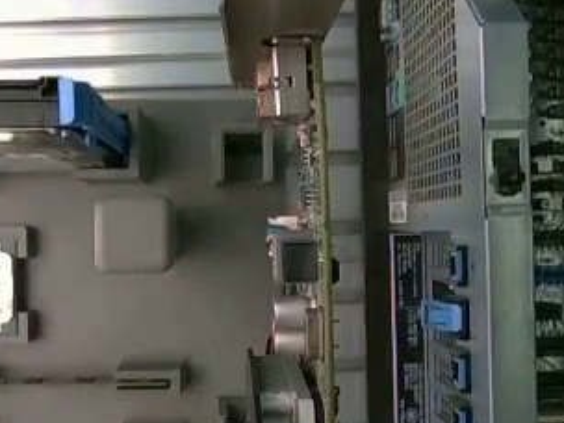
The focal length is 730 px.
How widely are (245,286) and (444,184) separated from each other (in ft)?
0.496

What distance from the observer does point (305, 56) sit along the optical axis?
0.139m

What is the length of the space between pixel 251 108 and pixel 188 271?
0.326 feet

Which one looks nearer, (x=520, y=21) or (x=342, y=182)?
(x=520, y=21)

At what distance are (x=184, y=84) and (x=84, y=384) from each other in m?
0.179

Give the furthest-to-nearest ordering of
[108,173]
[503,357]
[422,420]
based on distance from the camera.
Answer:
1. [422,420]
2. [108,173]
3. [503,357]

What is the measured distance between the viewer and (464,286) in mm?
281

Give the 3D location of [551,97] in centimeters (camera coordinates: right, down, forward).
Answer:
(14.9, -6.3, 41.3)

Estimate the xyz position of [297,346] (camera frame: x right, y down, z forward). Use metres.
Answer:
(0.003, 0.028, 0.152)

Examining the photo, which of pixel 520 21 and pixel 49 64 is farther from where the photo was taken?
pixel 49 64

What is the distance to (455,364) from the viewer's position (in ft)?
0.925

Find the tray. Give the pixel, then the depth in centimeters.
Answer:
(130,405), 40.7 centimeters

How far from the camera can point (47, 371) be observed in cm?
40.5

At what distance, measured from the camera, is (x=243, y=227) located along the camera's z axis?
416mm

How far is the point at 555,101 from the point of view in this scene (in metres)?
0.413

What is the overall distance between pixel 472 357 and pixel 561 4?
0.235 metres

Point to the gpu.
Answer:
[307, 162]

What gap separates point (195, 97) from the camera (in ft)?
1.391

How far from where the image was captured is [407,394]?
0.405 metres
